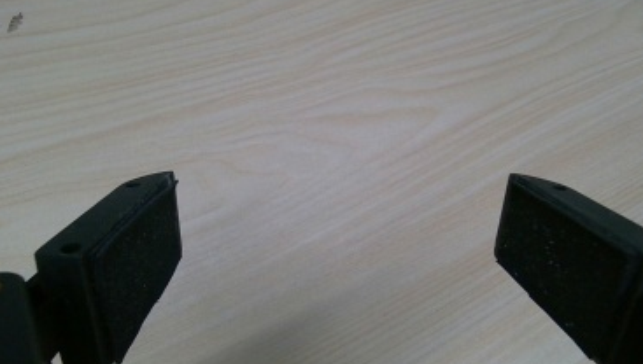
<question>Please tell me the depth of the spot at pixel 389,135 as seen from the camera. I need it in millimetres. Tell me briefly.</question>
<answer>200 mm or so.</answer>
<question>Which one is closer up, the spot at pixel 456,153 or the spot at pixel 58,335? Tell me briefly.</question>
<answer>The spot at pixel 58,335 is in front.</answer>
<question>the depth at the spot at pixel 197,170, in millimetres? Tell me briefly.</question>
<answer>Estimated at 173 mm.</answer>
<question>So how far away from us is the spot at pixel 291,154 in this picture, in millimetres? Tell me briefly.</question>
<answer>It's roughly 185 mm from the lens.</answer>
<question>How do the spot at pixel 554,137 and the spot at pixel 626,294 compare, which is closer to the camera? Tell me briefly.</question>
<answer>the spot at pixel 626,294</answer>
